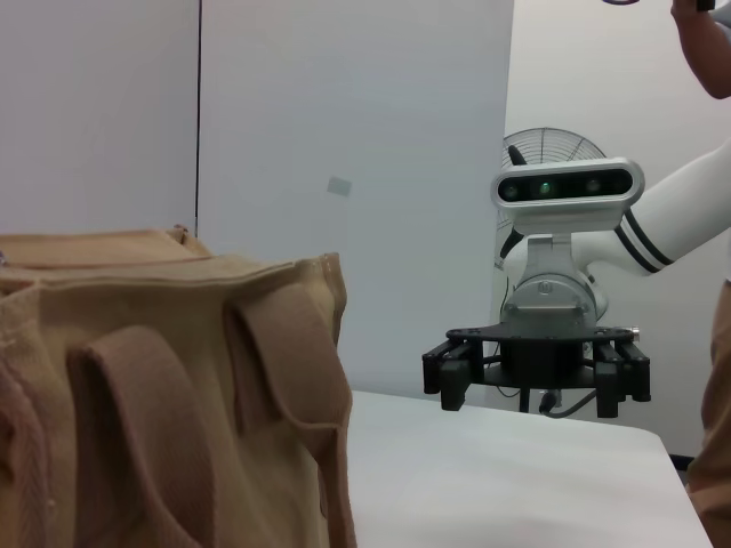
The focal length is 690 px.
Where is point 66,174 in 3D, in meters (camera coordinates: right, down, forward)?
(-0.303, -0.107, 0.731)

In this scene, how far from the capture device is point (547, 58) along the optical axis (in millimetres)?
2536

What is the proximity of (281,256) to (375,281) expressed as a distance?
13.8 cm

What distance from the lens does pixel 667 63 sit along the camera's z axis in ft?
8.06

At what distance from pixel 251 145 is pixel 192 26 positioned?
17.7 cm

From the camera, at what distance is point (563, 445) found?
0.69 m

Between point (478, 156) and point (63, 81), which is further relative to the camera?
point (478, 156)

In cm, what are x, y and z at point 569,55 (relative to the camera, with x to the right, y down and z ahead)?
(75.9, -79.7, 251.8)

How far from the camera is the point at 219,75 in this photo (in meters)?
0.98

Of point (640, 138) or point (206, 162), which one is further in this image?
point (640, 138)

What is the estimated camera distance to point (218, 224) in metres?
0.99

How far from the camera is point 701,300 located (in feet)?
7.91

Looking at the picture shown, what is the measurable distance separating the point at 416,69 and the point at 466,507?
0.59 meters

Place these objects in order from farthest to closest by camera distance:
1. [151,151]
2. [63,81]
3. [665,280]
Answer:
1. [665,280]
2. [151,151]
3. [63,81]

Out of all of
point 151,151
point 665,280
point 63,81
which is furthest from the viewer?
point 665,280

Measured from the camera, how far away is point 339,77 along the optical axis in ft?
3.08

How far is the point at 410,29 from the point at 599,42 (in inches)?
72.39

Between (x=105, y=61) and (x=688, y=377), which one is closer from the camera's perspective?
(x=105, y=61)

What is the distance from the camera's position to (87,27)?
0.75m

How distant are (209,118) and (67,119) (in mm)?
281

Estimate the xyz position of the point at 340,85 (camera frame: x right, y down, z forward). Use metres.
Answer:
(-0.023, -0.259, 0.940)

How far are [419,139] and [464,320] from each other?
0.25 metres

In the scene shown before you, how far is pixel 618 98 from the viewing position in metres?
2.50
